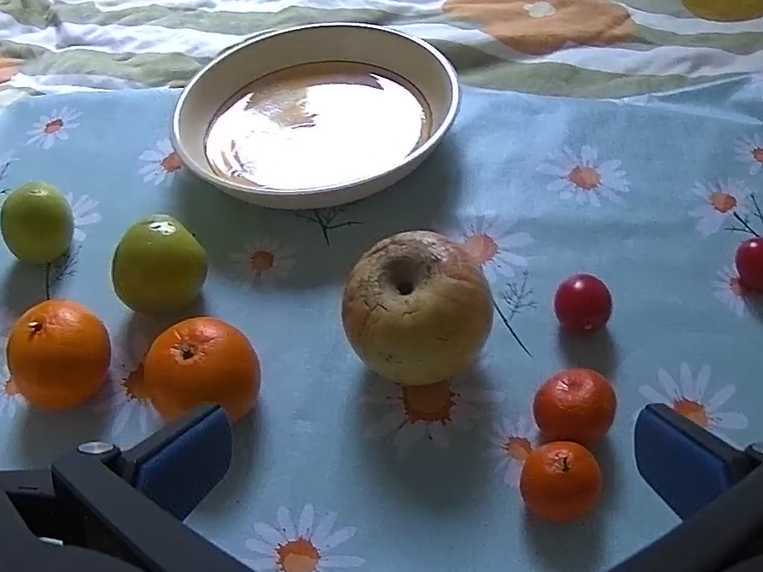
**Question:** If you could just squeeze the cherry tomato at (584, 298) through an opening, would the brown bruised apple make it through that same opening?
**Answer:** no

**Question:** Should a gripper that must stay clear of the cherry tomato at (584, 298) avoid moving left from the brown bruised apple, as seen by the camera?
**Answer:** no

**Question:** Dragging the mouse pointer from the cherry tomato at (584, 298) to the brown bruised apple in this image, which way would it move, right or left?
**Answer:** left

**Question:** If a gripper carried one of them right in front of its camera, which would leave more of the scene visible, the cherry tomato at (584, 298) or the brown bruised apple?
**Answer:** the cherry tomato

